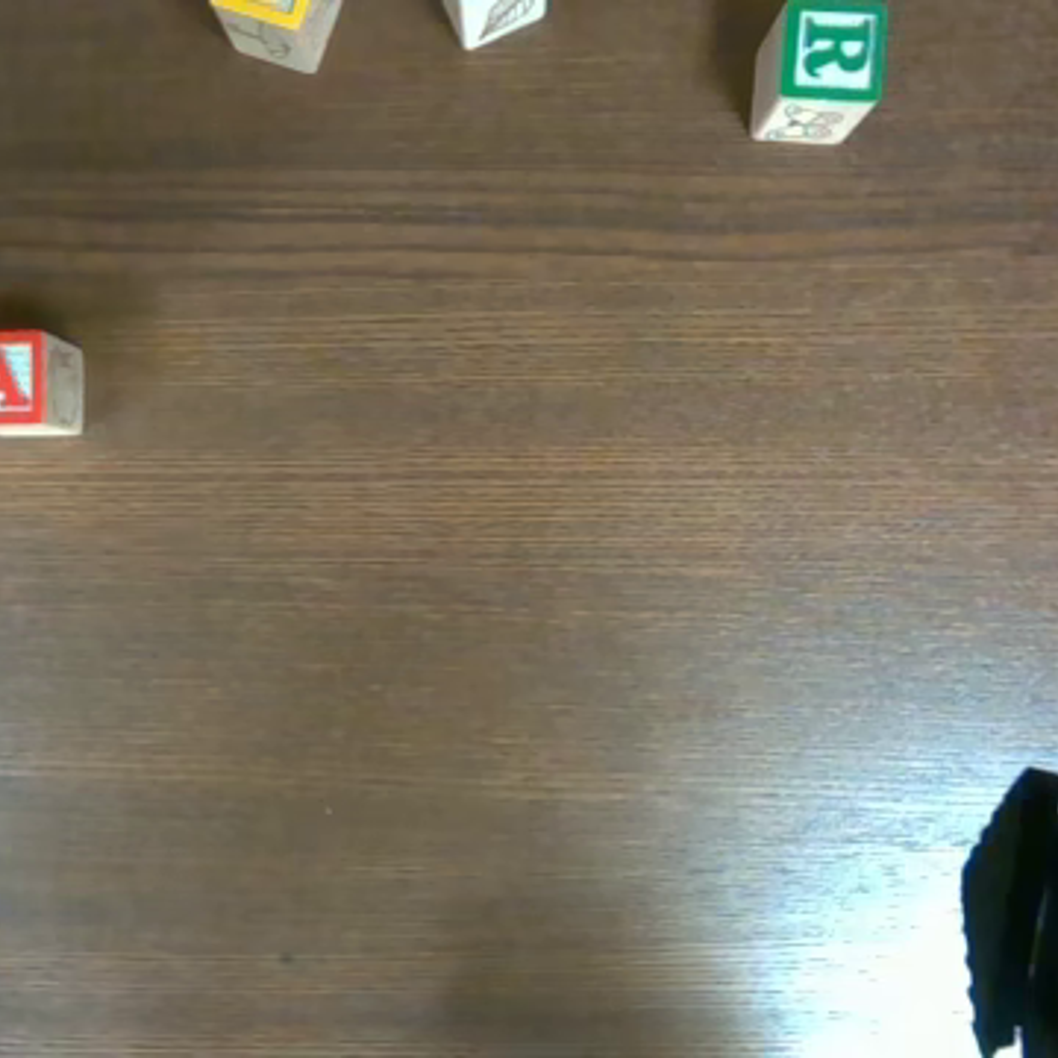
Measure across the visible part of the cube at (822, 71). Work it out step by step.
Real size ≈ 3.7 cm
Opposite edges: (757, 66), (883, 76)
Apparent size = √((883 - 757)² + (76 - 66)²) = 126 px
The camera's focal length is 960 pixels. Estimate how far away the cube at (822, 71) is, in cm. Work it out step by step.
Depth = focal length · real size / apparent size = 960 · 3.7 / 126 = 28.2 cm
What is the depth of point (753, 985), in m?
0.313
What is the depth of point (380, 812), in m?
0.322
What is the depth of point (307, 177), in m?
0.328
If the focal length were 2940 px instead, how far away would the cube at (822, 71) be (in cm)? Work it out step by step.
Depth = focal length · real size / apparent size = 2940 · 3.7 / 126 = 86.3 cm
